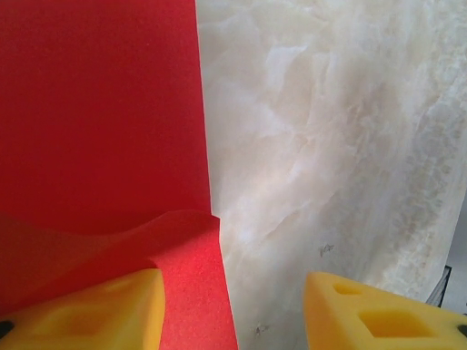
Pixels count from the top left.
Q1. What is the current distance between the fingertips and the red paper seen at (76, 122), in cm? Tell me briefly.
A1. Measured at the fingertips, my distance to the red paper seen at (76, 122) is 5.7 cm.

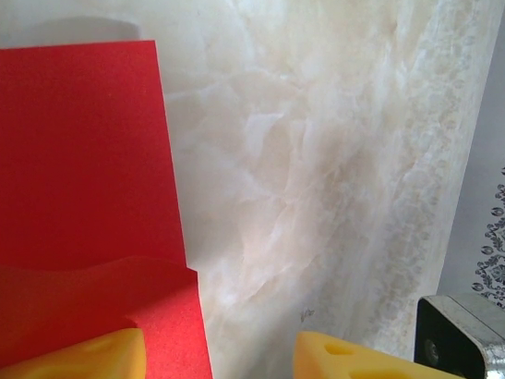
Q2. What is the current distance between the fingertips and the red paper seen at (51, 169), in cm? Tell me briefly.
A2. Measured at the fingertips, my distance to the red paper seen at (51, 169) is 5.9 cm.

